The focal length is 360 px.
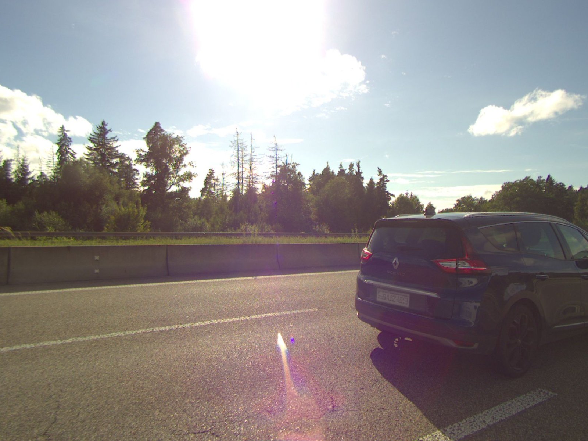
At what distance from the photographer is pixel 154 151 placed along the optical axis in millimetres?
64057

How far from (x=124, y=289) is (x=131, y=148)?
66.0 meters

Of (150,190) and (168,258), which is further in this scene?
(150,190)

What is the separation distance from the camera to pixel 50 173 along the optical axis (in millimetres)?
70476

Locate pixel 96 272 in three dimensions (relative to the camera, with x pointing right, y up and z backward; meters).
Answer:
(-4.85, -1.22, -8.66)

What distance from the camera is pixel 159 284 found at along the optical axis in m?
8.01

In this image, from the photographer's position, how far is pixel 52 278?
813 centimetres

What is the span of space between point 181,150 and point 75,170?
1808cm

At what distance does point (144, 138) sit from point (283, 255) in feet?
210

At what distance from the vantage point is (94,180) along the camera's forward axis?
60.9m

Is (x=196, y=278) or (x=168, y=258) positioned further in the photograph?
(x=168, y=258)

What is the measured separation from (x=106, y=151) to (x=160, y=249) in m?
78.7

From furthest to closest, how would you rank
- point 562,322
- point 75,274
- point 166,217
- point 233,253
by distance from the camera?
point 166,217 > point 233,253 > point 75,274 > point 562,322

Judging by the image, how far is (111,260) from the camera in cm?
901

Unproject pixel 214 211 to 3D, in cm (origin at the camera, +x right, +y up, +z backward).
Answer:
(-1452, 150, -6540)

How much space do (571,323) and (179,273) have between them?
26.8 feet

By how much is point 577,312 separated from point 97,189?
66.0 metres

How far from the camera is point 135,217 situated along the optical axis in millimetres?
30969

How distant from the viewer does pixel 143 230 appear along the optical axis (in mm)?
26201

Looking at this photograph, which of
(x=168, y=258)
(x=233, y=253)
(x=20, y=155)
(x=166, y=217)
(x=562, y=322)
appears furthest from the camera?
(x=20, y=155)

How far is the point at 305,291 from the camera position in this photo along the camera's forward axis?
2572mm

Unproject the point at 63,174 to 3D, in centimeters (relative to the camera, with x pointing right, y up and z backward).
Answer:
(-3908, 747, -5945)

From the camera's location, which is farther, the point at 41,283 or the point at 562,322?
the point at 41,283
